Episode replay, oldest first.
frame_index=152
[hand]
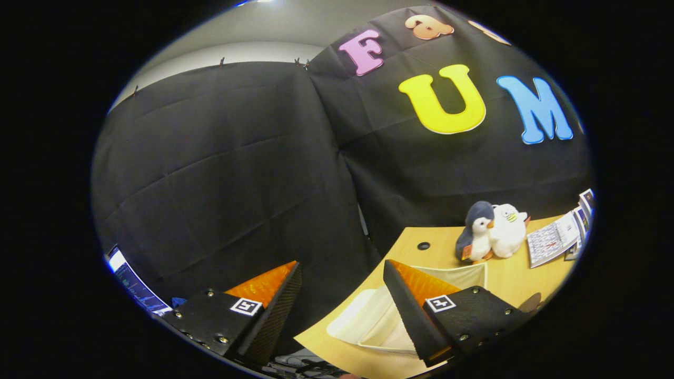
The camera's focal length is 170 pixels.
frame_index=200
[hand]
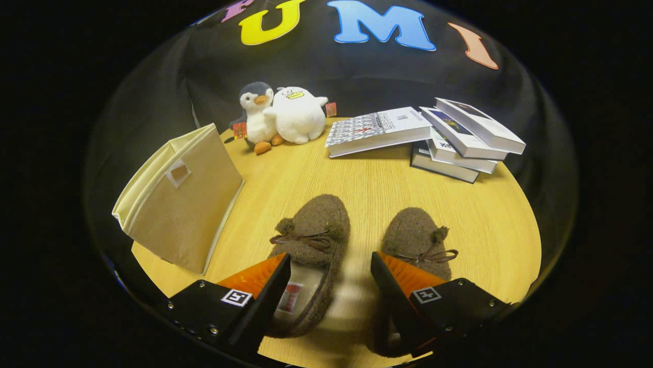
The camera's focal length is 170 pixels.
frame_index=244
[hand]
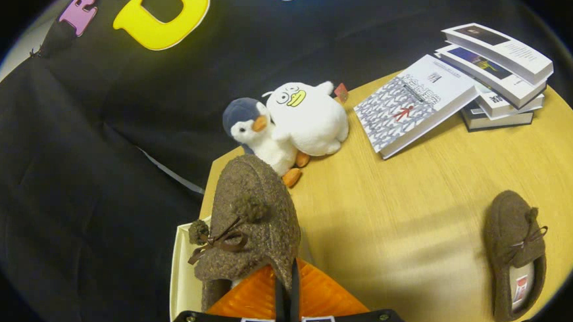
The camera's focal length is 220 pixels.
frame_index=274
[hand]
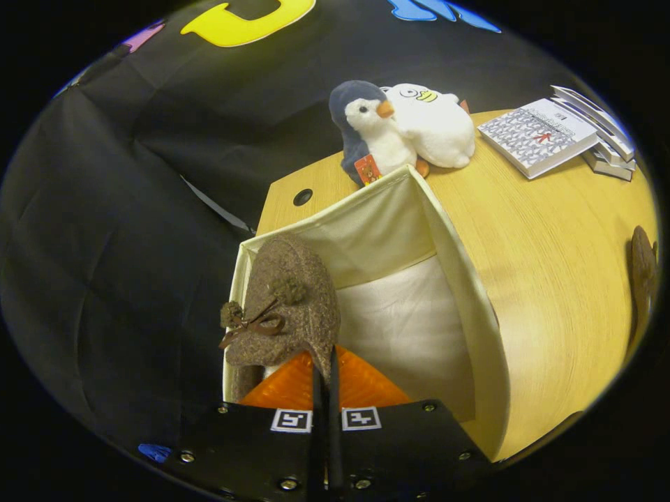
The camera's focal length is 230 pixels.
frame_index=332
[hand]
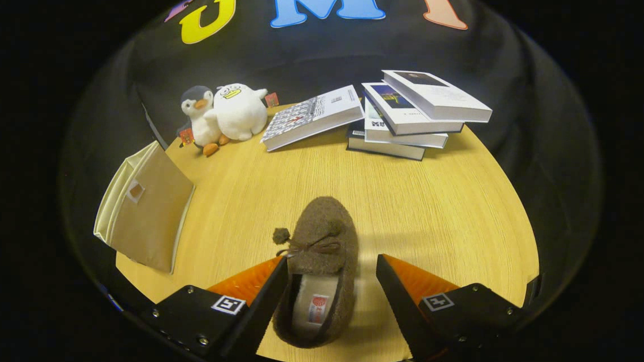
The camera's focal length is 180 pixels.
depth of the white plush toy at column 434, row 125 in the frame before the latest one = 27.5cm
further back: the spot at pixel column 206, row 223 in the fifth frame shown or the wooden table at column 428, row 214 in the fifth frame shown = the spot at pixel column 206, row 223 in the fifth frame shown
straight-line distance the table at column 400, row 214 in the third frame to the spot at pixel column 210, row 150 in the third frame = 76.9cm
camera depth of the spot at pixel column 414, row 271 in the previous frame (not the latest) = 28.9cm
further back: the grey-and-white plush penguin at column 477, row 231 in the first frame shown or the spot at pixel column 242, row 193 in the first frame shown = the spot at pixel column 242, row 193 in the first frame shown
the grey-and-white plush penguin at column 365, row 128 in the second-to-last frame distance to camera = 28.4cm
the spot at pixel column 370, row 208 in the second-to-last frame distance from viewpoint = 19.6cm
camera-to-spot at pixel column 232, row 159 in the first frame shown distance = 57.5cm
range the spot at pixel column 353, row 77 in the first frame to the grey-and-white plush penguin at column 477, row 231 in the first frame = 92.6cm
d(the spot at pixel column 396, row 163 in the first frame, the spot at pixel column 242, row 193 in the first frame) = 69.6cm
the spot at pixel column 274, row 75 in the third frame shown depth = 57.2cm
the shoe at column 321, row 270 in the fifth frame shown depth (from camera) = 16.7cm
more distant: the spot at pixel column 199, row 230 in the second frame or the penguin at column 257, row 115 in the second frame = the penguin at column 257, row 115 in the second frame
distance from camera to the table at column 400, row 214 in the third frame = 31.3cm
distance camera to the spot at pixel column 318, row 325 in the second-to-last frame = 13.2cm
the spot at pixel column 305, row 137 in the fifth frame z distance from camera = 39.5cm
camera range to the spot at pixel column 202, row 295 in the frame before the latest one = 69.3cm
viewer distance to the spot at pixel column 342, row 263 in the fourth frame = 27.1cm
